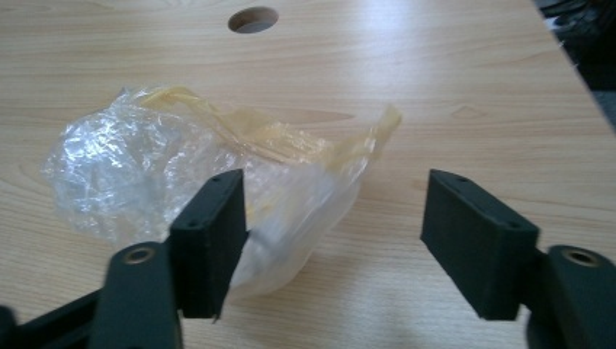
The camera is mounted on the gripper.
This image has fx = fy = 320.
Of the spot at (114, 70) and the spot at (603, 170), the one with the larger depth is the spot at (114, 70).
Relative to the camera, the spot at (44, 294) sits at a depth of 6.3 inches.
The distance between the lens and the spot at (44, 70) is 11.3 inches.
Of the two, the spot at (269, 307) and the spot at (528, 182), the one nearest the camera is the spot at (269, 307).
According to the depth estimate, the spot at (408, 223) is 6.5 inches from the camera.
